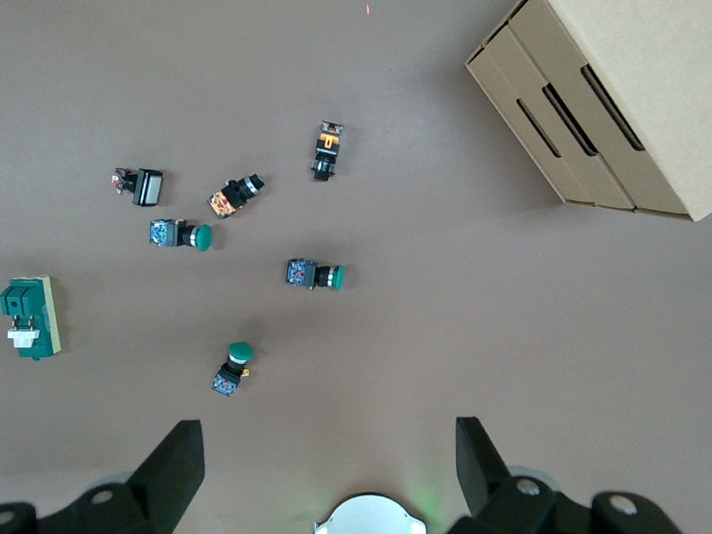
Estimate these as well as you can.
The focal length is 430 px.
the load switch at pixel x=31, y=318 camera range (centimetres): 62
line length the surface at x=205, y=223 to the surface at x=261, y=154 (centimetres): 13
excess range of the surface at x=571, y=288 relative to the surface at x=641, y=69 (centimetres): 30
